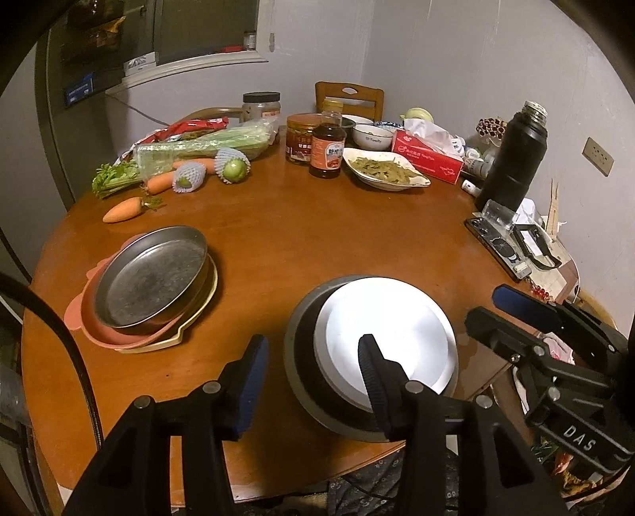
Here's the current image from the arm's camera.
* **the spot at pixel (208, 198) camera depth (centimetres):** 35.9
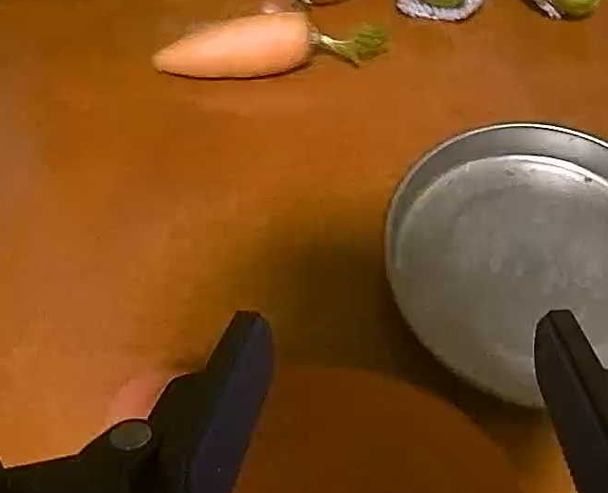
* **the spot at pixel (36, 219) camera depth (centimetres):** 26.0
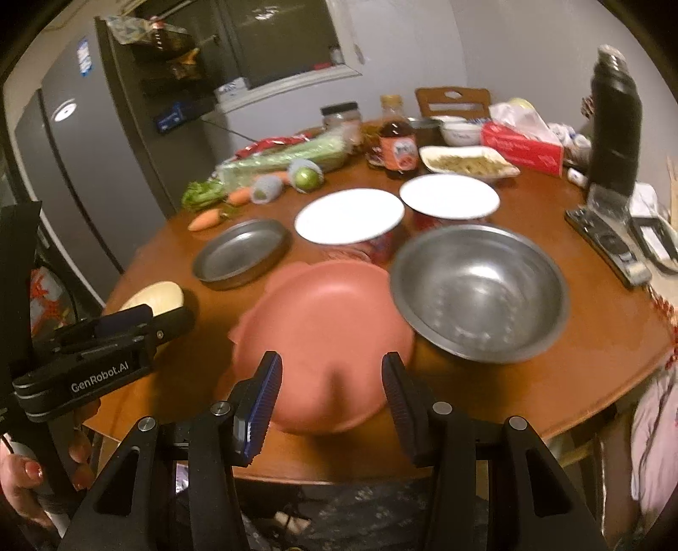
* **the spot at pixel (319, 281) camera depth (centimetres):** 23.7
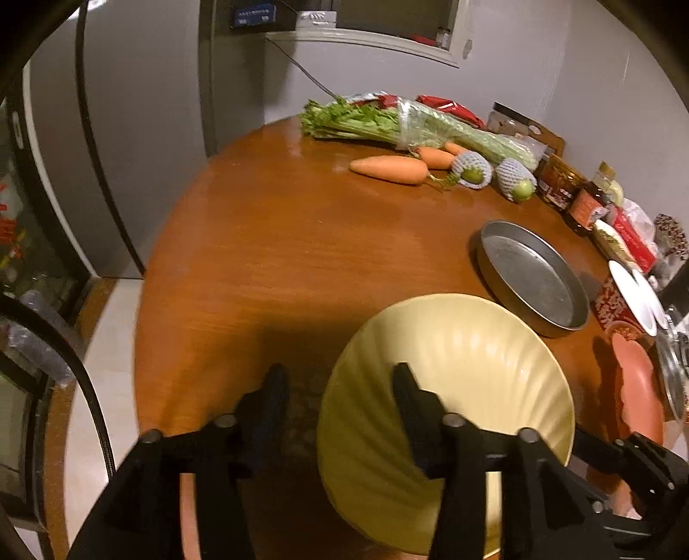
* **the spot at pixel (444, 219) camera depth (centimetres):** 24.7
